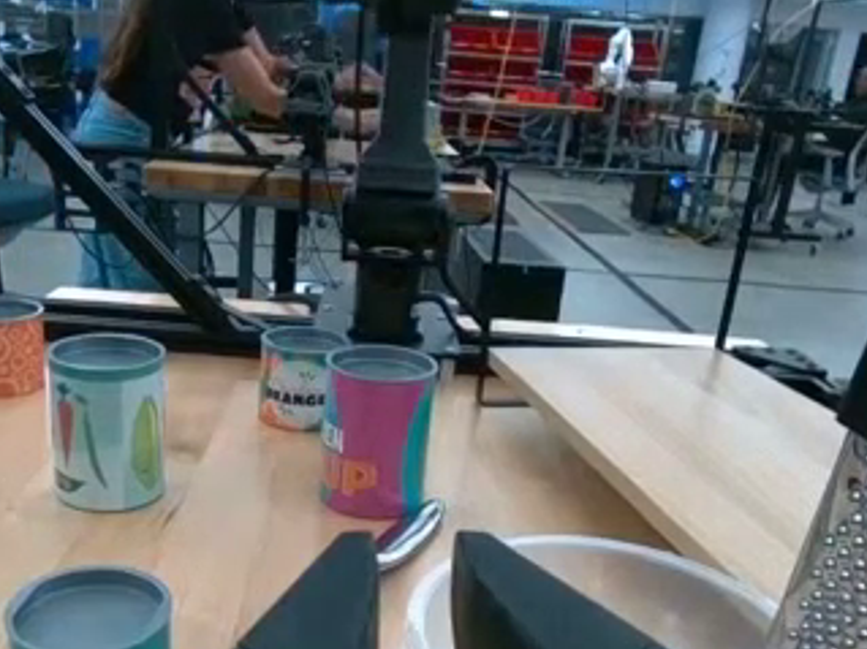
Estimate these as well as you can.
The physical width of the pink-labelled can at <362, 395> comes out to 0.059 m.
Taking its longest dimension, the pink-labelled can at <362, 395> measures about 0.104 m.
